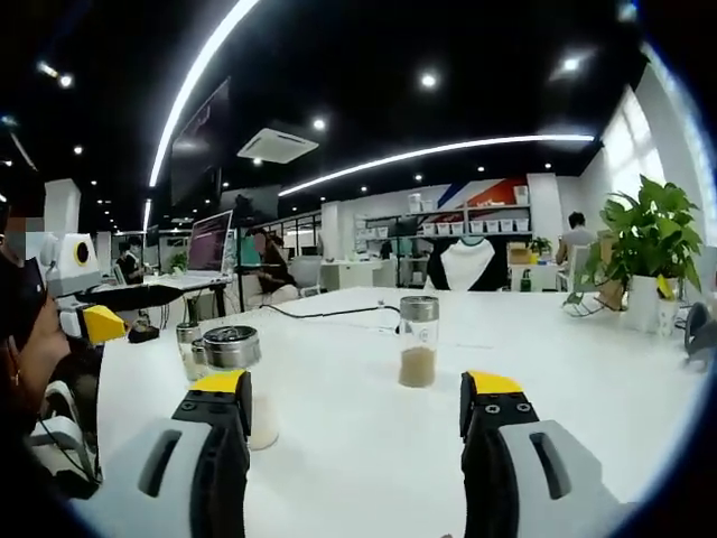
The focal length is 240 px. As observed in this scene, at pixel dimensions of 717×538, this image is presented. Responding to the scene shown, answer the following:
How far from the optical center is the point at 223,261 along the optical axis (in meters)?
0.732

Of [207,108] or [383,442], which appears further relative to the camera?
[207,108]

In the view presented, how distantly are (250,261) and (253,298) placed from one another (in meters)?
0.429

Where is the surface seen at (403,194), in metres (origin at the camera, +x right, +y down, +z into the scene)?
(1.192, -1.863, 5.640)

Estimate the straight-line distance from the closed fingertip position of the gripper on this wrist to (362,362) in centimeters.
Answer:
28.0

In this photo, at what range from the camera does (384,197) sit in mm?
5797

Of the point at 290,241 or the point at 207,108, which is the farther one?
the point at 290,241

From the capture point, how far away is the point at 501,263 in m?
0.923

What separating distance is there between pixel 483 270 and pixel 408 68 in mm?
2374

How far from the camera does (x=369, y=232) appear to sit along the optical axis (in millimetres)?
5918

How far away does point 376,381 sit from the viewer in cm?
32.1

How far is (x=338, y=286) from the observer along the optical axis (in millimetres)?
3720

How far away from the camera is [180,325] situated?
0.298 m

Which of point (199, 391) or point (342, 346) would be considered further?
point (342, 346)

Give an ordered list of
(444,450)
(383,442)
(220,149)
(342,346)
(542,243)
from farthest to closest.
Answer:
(542,243) > (220,149) > (342,346) > (383,442) > (444,450)

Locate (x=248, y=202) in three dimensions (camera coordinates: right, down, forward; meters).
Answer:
(-0.966, -0.596, 1.906)

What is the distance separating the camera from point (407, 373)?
11.86 inches

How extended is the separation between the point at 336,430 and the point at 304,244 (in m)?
5.936

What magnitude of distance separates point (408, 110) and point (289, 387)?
3.525 meters

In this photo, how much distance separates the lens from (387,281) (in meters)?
4.287

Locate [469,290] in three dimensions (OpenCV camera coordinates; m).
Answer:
(0.531, 0.102, 1.013)

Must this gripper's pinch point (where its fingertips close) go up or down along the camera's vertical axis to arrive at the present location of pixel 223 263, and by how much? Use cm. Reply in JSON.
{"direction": "up", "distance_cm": 7.3}

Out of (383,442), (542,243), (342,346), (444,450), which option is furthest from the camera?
(542,243)

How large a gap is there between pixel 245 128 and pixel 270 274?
2.211 meters

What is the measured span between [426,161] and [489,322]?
485.9 centimetres

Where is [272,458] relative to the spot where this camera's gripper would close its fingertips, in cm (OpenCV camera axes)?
(-9.1, 12.7, 3.4)

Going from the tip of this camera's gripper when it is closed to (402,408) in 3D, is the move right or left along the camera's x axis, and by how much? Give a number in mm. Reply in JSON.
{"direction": "right", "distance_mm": 45}
